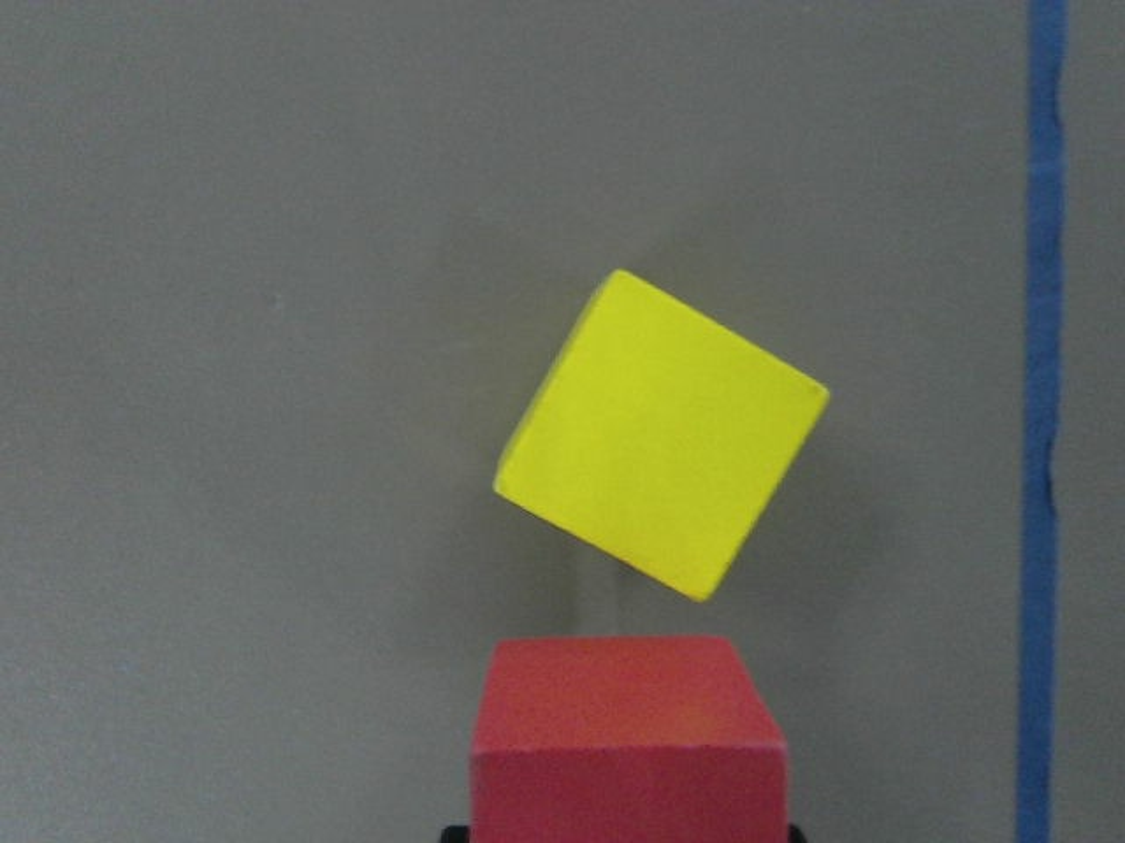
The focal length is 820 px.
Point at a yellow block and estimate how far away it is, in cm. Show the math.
Pixel: (658, 438)
Opposite edges: (594, 546), (722, 327)
Size in the image = sqrt((722 - 594)^2 + (546 - 327)^2) = 254 px
True size: about 5.0 cm
Depth = focal length * true size / size in the image = 820 * 5.0 / 254 = 16.1 cm
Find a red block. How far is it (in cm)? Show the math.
Pixel: (607, 738)
Opposite edges: (473, 739), (783, 739)
Size in the image = 783 - 473 = 310 px
True size: about 5.0 cm
Depth = focal length * true size / size in the image = 820 * 5.0 / 310 = 13.2 cm
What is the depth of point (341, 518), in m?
0.21
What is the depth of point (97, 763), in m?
0.21
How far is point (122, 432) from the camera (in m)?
0.21
